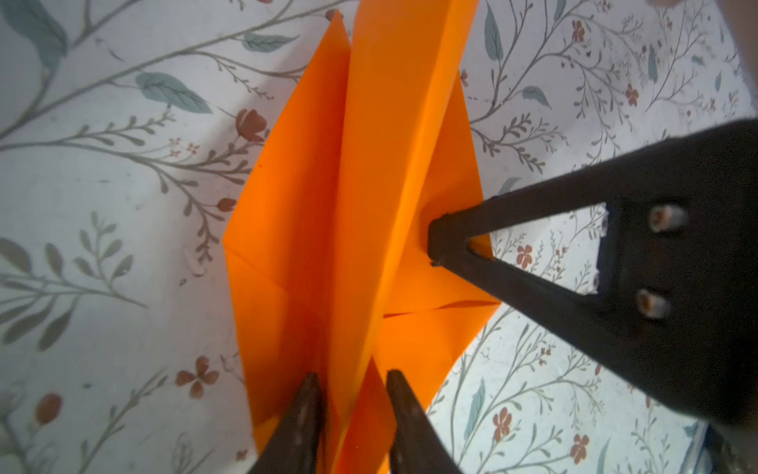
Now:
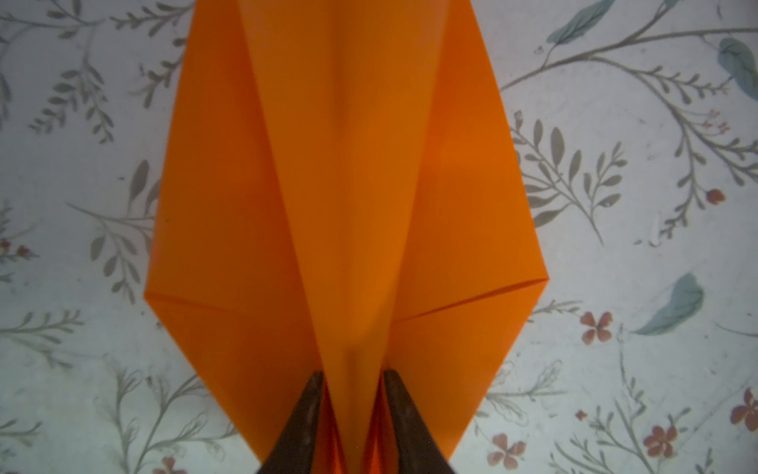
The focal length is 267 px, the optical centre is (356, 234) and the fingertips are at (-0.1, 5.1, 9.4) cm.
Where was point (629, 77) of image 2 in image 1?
[56, 149]
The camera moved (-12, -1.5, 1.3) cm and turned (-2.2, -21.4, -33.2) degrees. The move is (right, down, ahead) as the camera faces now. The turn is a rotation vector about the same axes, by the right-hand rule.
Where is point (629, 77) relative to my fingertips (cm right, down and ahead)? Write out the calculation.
Match in image 1: (56, 149)
Lens distortion: small
Without the rotation = (56, 149) rotated by (2.2, 21.4, 33.2) degrees = (283, 64)
Disparity in x = 283 - 629 = -346 px
Pixels from centre = 283 - 356 = -73 px
Depth = (focal length · move right - pixels from centre · move ahead) / disparity = (267 · (-12) - (-73) · 1.3) / (-346) = (-3204 - (-94.9)) / (-346) = -3109.1 / (-346) = 9.0 cm
Right of the camera ≈ 9.3 cm
Down from the camera ≈ -5.0 cm
From the fingertips = (right, down, depth) - fingertips = (9.3, -5.0, 9.0) - (-0.1, 5.1, 9.4) = (9.4, -10.1, -0.4) cm
Would the fingertips close on that exact spot? no
